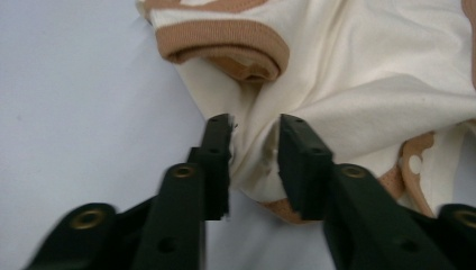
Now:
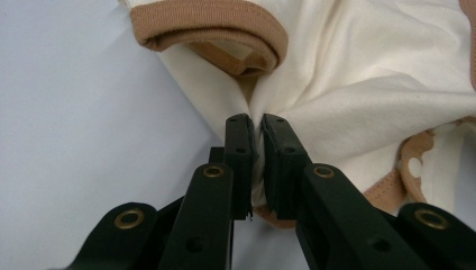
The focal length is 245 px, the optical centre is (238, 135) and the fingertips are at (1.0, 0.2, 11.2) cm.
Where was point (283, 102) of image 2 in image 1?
[289, 104]
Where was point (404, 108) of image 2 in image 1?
[410, 110]
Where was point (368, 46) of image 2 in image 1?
[371, 51]
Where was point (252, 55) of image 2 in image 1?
[256, 65]
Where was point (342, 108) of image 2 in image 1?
[352, 108]
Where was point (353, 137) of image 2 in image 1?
[360, 137]
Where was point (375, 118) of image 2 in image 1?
[383, 119]
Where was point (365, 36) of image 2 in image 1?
[367, 41]
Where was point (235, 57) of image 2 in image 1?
[240, 63]
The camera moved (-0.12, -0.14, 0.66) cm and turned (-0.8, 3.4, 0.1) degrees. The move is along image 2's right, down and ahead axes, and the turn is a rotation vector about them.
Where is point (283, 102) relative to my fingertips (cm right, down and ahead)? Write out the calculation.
Match in image 1: (289, 104)
Lens distortion: small
Corrected for the turn = (289, 104) rotated by (0.8, -3.4, -0.1) degrees = (274, 101)
Disparity in x = 274 - 283 = -9 px, too small to triangulate
Depth by eye ~ 11.9 cm
Right of the camera = (x - centre x) * depth / focal length = (283 - 238) * 11.9 / 245 = 2.2 cm
Down from the camera = (y - centre y) * depth / focal length = (102 - 135) * 11.9 / 245 = -1.6 cm
Offset = (right, down, depth) - fingertips = (2.2, -1.6, 11.9) - (1.0, 0.2, 11.2) = (1.2, -1.8, 0.7) cm
Between the fingers? maybe
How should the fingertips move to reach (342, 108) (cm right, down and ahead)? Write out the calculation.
Match in image 1: (352, 108)
Lens distortion: small
Corrected for the turn = (352, 108) rotated by (0.8, -3.4, -0.1) degrees = (335, 105)
Disparity in x = 335 - 342 = -7 px, too small to triangulate
Depth by eye ~ 10.7 cm
Right of the camera = (x - centre x) * depth / focal length = (342 - 238) * 10.7 / 245 = 4.5 cm
Down from the camera = (y - centre y) * depth / focal length = (108 - 135) * 10.7 / 245 = -1.2 cm
Offset = (right, down, depth) - fingertips = (4.5, -1.2, 10.7) - (1.0, 0.2, 11.2) = (3.5, -1.4, -0.5) cm
Between the fingers? maybe
